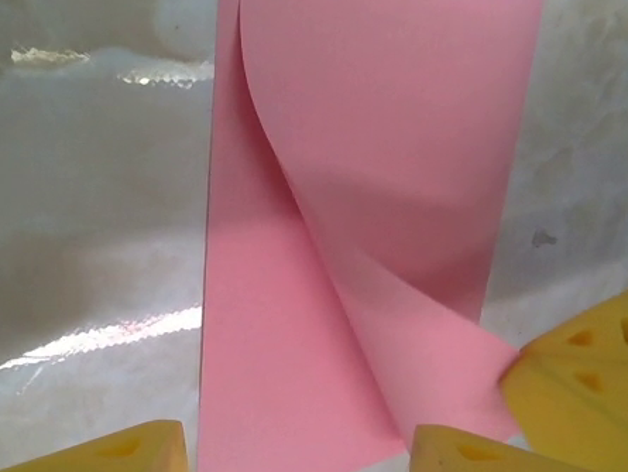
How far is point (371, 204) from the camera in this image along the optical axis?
0.14m

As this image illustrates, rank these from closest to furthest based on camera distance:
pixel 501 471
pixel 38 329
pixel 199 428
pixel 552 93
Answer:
pixel 501 471 → pixel 38 329 → pixel 199 428 → pixel 552 93

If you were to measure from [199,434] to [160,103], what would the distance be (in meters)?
0.08

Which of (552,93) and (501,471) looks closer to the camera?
(501,471)

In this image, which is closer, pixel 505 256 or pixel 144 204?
pixel 144 204

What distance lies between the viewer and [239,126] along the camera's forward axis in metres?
0.12

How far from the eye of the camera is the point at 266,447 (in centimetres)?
14.8

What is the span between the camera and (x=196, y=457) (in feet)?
0.45

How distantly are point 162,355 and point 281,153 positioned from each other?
0.05 metres

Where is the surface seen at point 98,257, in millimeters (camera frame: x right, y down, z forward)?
(-42, 4, 106)

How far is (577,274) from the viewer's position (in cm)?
21.4

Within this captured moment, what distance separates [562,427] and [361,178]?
0.227 feet

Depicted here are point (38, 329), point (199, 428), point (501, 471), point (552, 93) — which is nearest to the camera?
point (501, 471)

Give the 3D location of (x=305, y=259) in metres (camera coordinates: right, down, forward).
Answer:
(-0.002, 0.006, 0.135)

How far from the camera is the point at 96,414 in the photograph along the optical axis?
0.382 ft

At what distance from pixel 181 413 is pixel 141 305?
0.03 metres

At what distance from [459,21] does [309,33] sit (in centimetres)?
4.5

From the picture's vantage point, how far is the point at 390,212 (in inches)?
5.74

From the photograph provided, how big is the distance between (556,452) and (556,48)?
0.374 feet

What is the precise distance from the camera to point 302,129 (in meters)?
0.12

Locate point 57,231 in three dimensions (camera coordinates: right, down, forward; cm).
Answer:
(-4.7, -0.1, 10.0)

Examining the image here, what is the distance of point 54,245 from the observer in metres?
0.10

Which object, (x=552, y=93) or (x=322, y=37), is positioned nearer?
(x=322, y=37)
